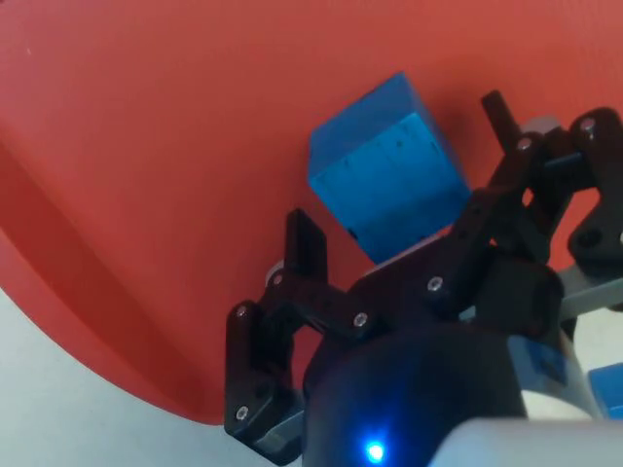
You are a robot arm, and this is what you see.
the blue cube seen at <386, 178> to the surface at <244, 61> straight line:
0.081 m
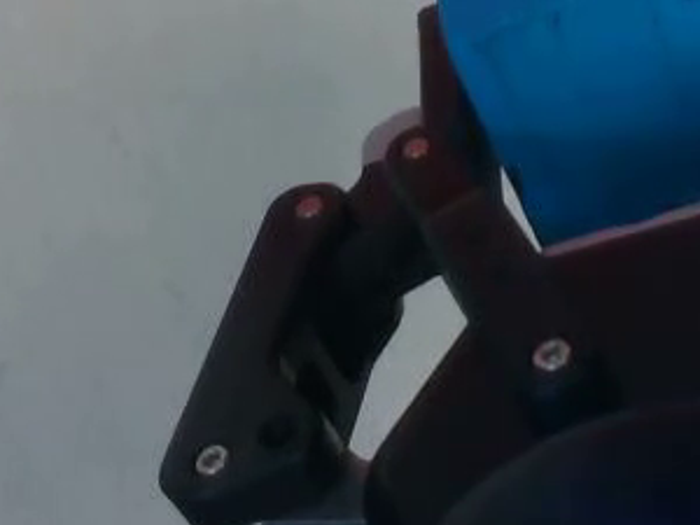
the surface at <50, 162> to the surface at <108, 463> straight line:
0.134 m
